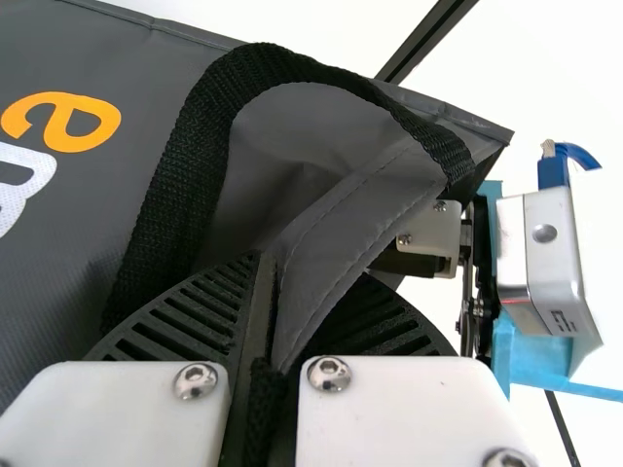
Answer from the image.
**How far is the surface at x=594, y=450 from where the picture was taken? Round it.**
19 in

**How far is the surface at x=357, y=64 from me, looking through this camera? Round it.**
17 in

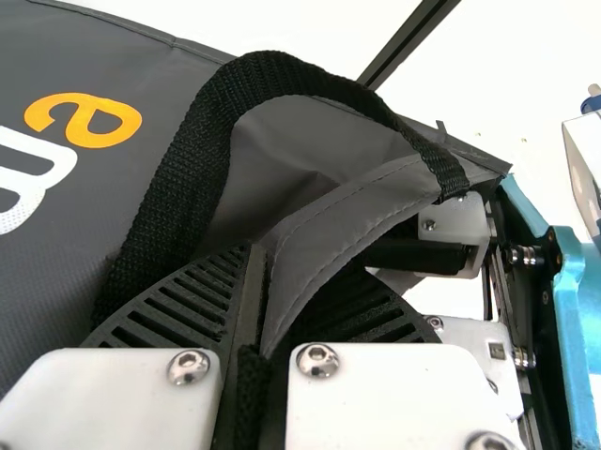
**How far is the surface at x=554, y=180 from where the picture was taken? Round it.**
27 in

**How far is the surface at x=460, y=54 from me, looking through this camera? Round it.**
17 in

